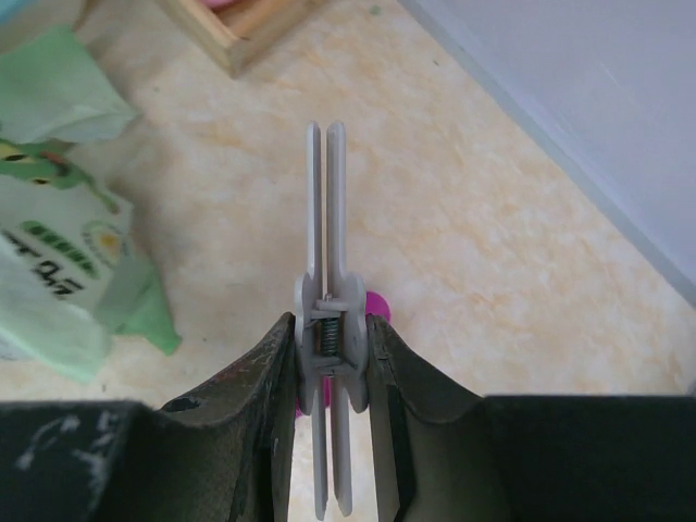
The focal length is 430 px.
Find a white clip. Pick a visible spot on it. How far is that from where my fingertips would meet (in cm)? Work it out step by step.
Where the fingertips would meet: pixel (337, 322), depth: about 14.9 cm
White clip: pixel (332, 312), depth: about 13.9 cm
Forward = object depth - fingertip depth = 13.9 - 14.9 = -1.0 cm
Right of the fingertips: about -0.1 cm
Down from the fingertips: about -0.5 cm
Straight-line distance = sqrt(forward^2 + right^2 + down^2) = sqrt((-1.0)^2 + (-0.1)^2 + (-0.5)^2) = 1.1 cm
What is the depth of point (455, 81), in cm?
46.6
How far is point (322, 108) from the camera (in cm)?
44.1
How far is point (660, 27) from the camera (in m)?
0.33
